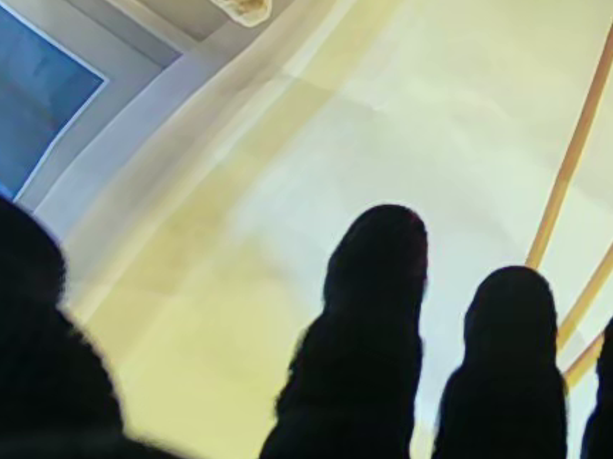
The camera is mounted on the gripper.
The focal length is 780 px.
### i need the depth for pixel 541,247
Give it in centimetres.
~61.7 cm

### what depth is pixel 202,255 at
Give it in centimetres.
~70.6 cm

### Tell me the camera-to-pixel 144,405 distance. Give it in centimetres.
~71.1 cm

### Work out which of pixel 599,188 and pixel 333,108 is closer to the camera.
pixel 599,188

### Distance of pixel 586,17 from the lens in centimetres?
~60.5 cm

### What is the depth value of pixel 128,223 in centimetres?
~72.1 cm

